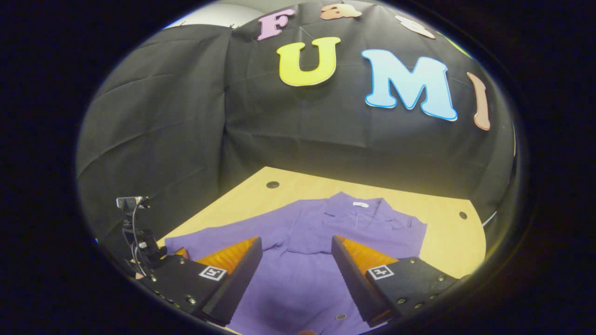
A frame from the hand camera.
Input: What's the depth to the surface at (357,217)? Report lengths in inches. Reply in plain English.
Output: The surface at (357,217) appears at a camera distance of 15.9 inches.
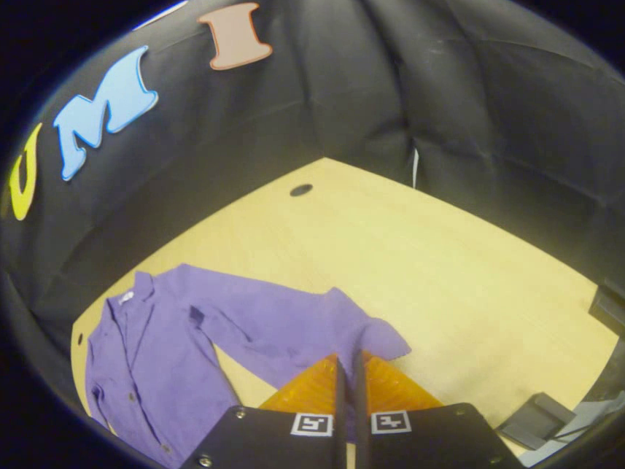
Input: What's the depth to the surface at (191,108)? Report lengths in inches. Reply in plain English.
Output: The surface at (191,108) appears at a camera distance of 17.1 inches.
